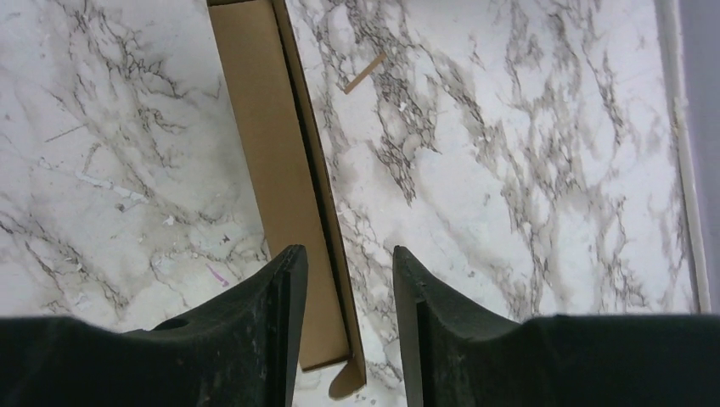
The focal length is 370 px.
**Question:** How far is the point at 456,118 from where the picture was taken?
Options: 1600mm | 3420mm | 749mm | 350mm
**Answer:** 350mm

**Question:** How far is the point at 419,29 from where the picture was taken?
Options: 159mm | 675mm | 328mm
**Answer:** 328mm

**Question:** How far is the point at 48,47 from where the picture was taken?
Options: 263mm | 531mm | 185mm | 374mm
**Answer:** 263mm

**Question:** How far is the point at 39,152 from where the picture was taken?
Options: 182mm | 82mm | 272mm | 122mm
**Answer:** 272mm

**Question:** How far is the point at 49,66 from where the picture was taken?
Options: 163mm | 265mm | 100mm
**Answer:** 265mm

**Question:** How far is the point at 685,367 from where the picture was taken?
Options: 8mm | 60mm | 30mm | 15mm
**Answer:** 30mm

